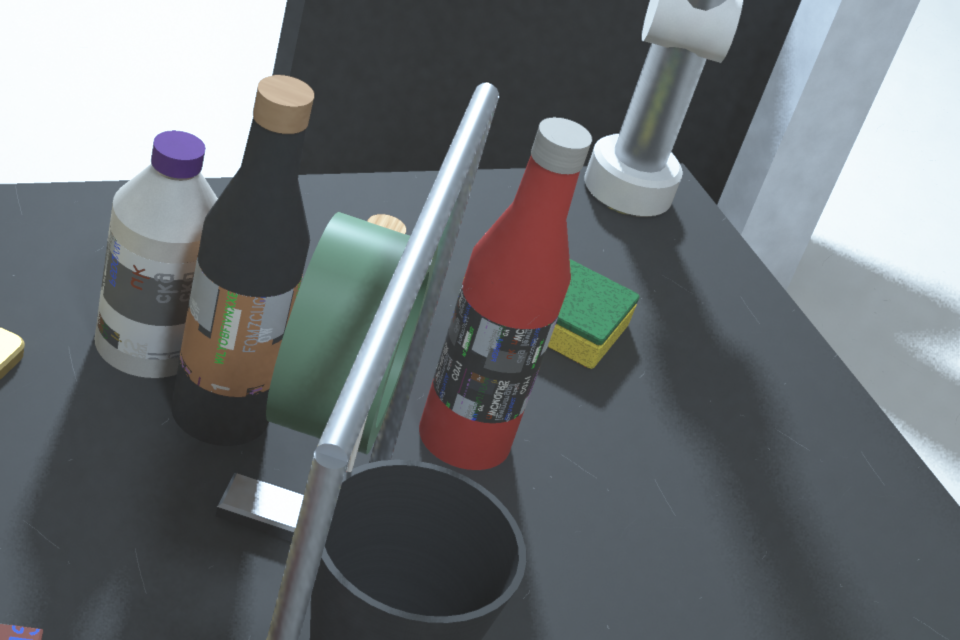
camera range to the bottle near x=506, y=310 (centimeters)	92.4
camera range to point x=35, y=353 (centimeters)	98.5
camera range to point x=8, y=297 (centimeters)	101.8
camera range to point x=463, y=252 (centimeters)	118.0
